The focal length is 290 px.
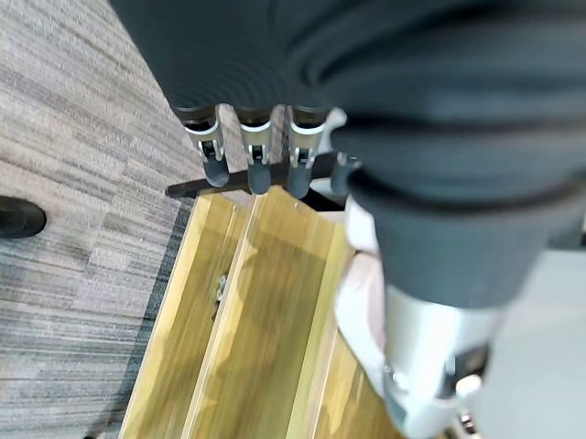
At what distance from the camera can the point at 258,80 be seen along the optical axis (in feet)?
0.227

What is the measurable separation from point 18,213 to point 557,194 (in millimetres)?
602

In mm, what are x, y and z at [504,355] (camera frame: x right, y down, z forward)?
(248, 142, 344)

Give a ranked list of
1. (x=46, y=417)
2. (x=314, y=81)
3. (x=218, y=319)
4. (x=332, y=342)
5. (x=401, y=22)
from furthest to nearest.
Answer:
(x=46, y=417), (x=218, y=319), (x=332, y=342), (x=314, y=81), (x=401, y=22)

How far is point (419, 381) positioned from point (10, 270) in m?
0.607

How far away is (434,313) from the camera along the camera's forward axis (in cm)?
7.6

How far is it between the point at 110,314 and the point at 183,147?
0.365m

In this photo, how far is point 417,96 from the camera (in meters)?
0.046

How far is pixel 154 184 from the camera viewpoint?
58.0cm

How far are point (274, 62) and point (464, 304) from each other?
7.0 centimetres

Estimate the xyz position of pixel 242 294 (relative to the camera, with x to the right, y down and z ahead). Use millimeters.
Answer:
(-82, 82, 407)

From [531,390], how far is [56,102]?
79.0 centimetres

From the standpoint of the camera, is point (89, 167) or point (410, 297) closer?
point (410, 297)

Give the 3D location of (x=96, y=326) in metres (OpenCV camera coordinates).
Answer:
(-0.376, 0.164, 0.527)

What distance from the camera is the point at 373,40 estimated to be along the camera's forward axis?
0.145 feet

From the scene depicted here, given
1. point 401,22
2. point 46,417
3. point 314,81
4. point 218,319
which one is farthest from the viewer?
point 46,417

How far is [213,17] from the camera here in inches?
1.98

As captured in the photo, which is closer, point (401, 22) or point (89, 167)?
point (401, 22)

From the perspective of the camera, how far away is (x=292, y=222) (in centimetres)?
46.3

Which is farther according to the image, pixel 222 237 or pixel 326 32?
pixel 222 237

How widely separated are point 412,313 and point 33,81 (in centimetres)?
64.9

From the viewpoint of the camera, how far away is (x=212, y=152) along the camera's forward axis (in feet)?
0.522

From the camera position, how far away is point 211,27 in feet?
0.174
